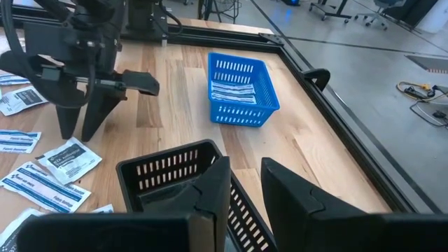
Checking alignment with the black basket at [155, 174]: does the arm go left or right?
left
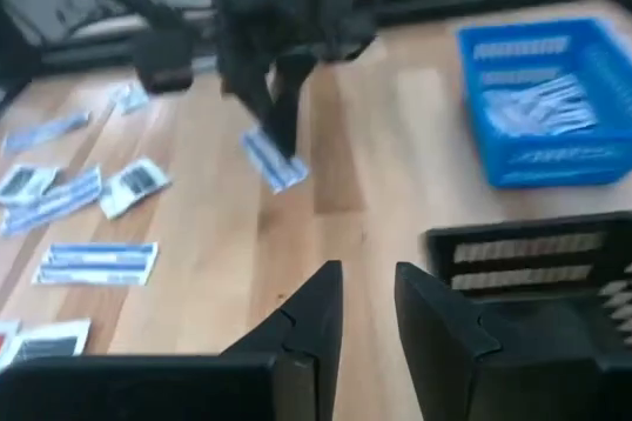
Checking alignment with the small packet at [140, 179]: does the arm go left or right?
left
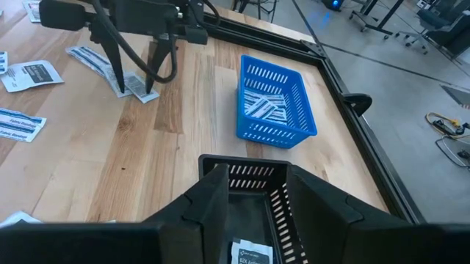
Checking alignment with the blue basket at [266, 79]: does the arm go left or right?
right
